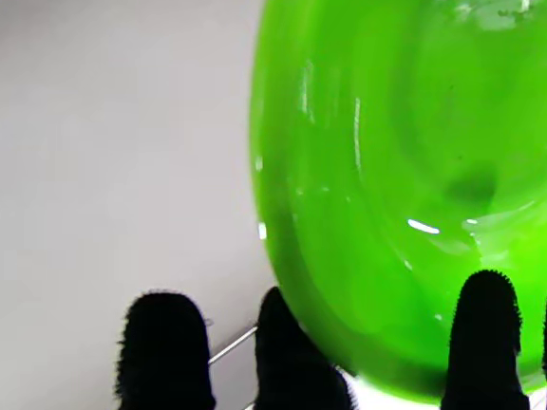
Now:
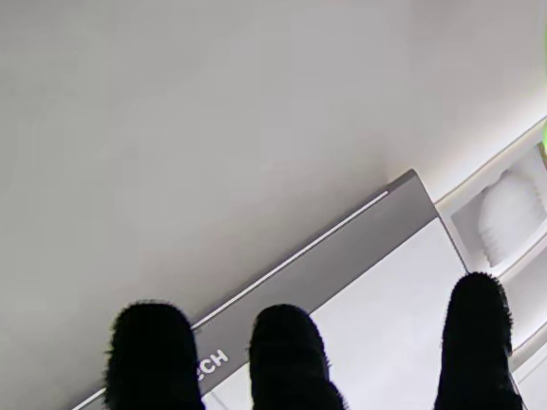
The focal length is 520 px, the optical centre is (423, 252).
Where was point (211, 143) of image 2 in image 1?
[183, 208]
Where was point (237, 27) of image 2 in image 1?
[211, 92]
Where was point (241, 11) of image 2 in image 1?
[215, 77]
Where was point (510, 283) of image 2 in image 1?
hidden
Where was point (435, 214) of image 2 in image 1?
hidden
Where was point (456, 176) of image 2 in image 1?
hidden
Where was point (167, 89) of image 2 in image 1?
[138, 155]
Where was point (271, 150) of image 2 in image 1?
[245, 212]
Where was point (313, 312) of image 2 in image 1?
hidden
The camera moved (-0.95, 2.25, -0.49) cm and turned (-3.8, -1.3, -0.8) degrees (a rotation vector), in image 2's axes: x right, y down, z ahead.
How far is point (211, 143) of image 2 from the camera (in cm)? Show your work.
Same point in image 1: (183, 208)
Lens distortion: small
Corrected for the turn = (183, 208) rotated by (3.8, 1.3, 0.8) degrees = (196, 170)
Shift in y = 170 - 143 = 27 px
Pixels from centre = 170 - 252 = -82 px
Depth = (focal length * move down - pixels from centre * move ahead) / shift = (520 * 2.25 - (-82) * (-0.49)) / 27 = (1170 - 40.18) / 27 = 1129.82 / 27 = 41.8 cm
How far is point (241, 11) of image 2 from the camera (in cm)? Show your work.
Same point in image 1: (215, 77)
Lens distortion: small
Corrected for the turn = (215, 77) rotated by (3.8, 1.3, 0.8) degrees = (226, 37)
Shift in y = 37 - 11 = 26 px
Pixels from centre = 37 - 252 = -215 px
Depth = (focal length * move down - pixels from centre * move ahead) / shift = (520 * 2.25 - (-215) * (-0.49)) / 26 = (1170 - 105.35) / 26 = 1064.65 / 26 = 40.9 cm
